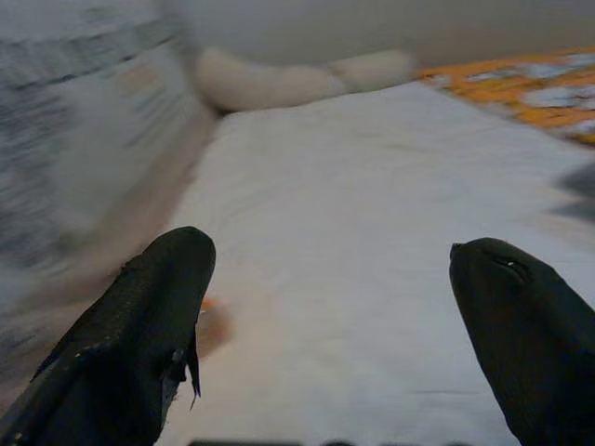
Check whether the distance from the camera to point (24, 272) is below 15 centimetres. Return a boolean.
False
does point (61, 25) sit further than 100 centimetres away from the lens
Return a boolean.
False
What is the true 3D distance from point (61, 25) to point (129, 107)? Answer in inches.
6.2 inches.
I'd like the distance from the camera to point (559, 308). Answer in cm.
6.7 centimetres.
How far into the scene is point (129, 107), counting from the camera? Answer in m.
0.693 metres.
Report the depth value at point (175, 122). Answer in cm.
87.4 centimetres.
